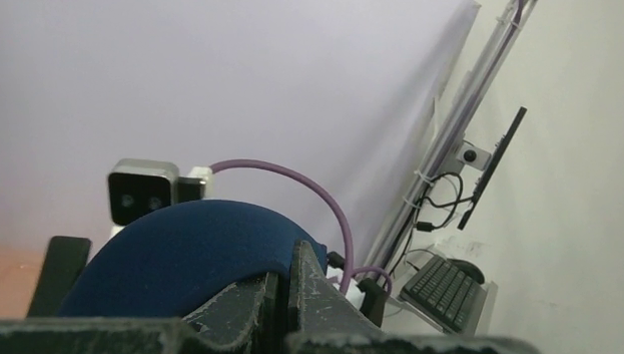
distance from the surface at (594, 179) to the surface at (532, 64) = 0.50 meters.
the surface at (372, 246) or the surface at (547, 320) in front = The surface at (372, 246).
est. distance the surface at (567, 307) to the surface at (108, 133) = 1.65 meters.
